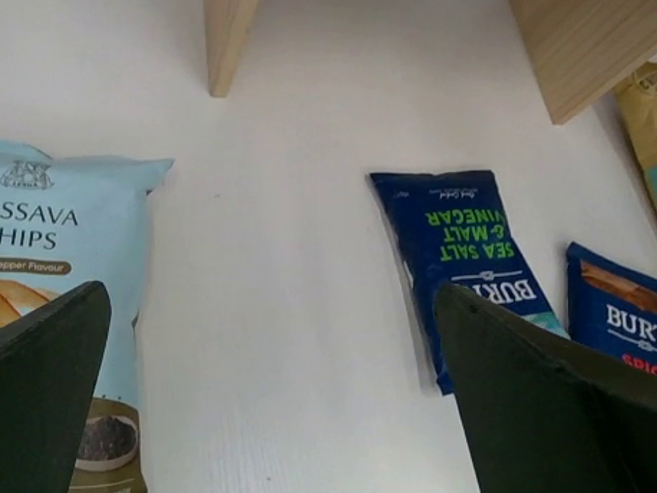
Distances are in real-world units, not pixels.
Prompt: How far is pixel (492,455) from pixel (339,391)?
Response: About 325 millimeters.

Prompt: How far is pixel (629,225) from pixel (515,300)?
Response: About 221 millimeters.

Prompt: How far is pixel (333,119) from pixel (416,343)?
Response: About 220 millimeters.

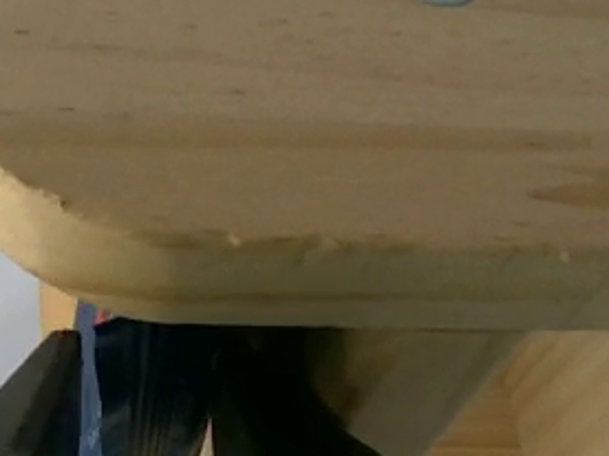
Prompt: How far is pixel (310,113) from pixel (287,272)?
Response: About 16 millimeters.

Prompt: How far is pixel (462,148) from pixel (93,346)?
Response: About 75 millimeters.

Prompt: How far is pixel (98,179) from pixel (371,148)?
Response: About 25 millimeters.

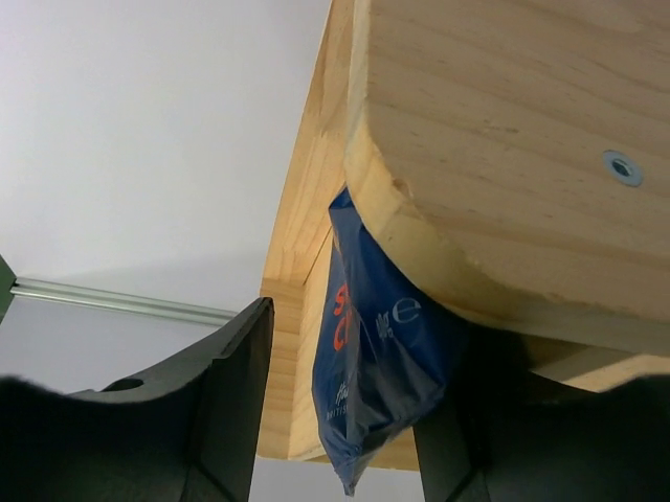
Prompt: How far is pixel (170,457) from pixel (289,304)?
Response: About 407 millimeters.

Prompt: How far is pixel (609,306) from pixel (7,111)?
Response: About 639 millimeters.

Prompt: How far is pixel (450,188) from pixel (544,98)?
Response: About 43 millimeters.

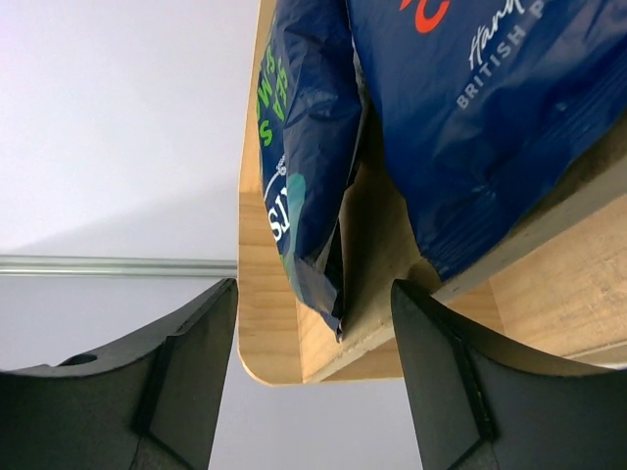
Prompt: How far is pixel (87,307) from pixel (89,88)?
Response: About 424 millimeters.

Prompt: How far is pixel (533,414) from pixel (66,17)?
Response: About 560 millimeters.

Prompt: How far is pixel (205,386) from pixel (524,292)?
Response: About 343 millimeters.

